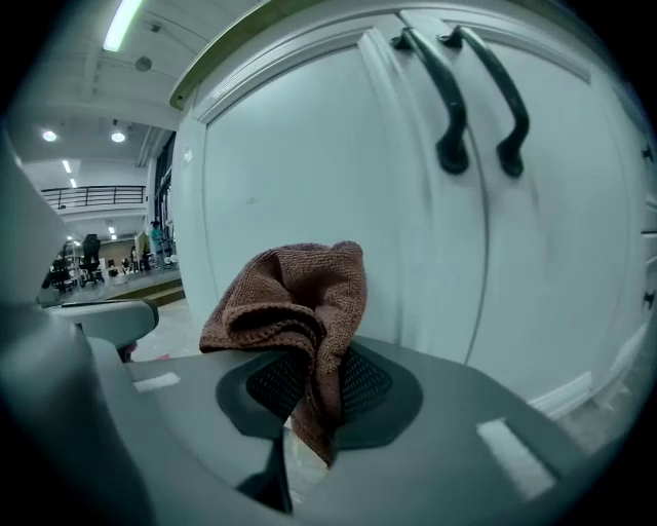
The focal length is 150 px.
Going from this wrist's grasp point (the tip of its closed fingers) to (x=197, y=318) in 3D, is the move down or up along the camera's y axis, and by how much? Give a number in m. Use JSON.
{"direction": "down", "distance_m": 0.040}

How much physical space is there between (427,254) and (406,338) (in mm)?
57

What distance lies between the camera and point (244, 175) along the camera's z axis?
0.383 ft

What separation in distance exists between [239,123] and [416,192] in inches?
6.71

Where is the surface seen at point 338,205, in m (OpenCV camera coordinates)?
(0.007, -0.032, 0.093)

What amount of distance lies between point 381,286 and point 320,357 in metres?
0.054

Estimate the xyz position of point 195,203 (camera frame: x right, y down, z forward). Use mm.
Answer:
(-156, -64, 146)

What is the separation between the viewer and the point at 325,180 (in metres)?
0.093

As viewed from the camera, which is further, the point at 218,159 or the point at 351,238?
the point at 218,159

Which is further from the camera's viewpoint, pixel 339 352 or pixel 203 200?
pixel 203 200

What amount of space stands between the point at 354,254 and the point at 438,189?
0.192ft

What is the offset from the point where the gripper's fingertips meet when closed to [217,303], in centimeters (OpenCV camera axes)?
(-12.3, 0.1, 5.1)

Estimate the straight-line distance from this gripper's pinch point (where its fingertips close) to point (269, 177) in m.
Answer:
0.122

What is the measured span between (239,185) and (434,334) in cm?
18.9

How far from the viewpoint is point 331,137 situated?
8.7cm

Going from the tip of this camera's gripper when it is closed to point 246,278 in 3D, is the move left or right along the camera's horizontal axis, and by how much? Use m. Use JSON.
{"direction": "left", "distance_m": 0.046}

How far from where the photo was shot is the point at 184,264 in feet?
0.579

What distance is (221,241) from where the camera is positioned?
13.9cm

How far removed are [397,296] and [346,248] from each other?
43mm

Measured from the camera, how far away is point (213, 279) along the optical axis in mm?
153

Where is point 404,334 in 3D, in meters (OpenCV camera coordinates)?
(0.051, 0.050, 0.089)

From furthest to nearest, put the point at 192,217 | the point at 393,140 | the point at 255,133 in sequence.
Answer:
the point at 192,217, the point at 255,133, the point at 393,140

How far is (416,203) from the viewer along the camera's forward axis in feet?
0.247

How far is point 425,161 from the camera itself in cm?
6.8

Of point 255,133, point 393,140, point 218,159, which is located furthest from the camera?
point 218,159

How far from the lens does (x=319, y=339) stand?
81 millimetres

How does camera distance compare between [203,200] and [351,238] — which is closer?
[351,238]
